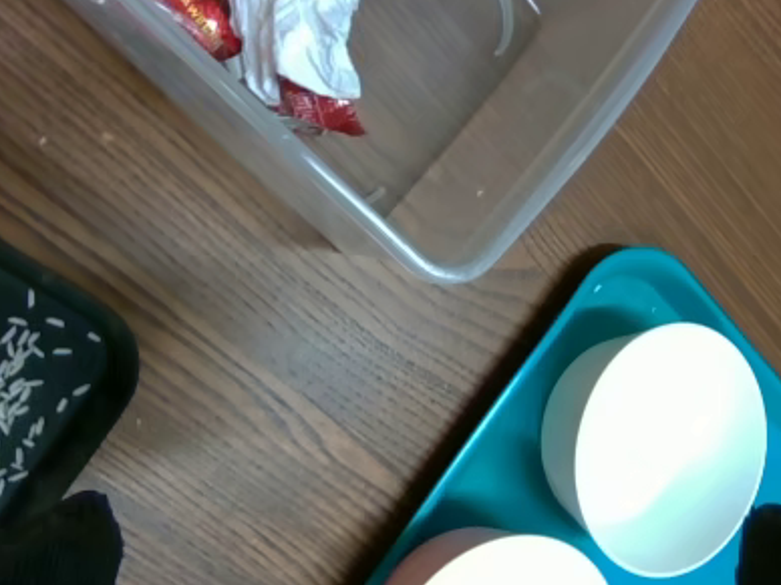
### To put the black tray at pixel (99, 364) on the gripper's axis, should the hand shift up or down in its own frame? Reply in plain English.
To aim directly at the black tray at pixel (99, 364), the end effector must shift, in its own frame, down.

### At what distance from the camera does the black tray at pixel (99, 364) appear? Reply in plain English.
The distance between the lens and the black tray at pixel (99, 364) is 241mm.

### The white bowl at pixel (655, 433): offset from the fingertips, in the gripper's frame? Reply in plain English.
Using the gripper's own axes, the move from the fingertips to the white bowl at pixel (655, 433) is 118mm to the right, 143mm down and 206mm forward.

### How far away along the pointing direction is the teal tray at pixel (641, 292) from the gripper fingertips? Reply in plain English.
Along the gripper's pointing direction, the teal tray at pixel (641, 292) lies ahead of the fingertips by 246mm.

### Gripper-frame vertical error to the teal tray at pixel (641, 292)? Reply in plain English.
The gripper's vertical error to the teal tray at pixel (641, 292), expressed in its own frame, is 80mm down.

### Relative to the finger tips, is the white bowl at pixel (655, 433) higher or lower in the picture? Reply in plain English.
The white bowl at pixel (655, 433) is higher in the picture.

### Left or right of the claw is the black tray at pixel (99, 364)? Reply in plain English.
To reach the black tray at pixel (99, 364), the hand has to go left.

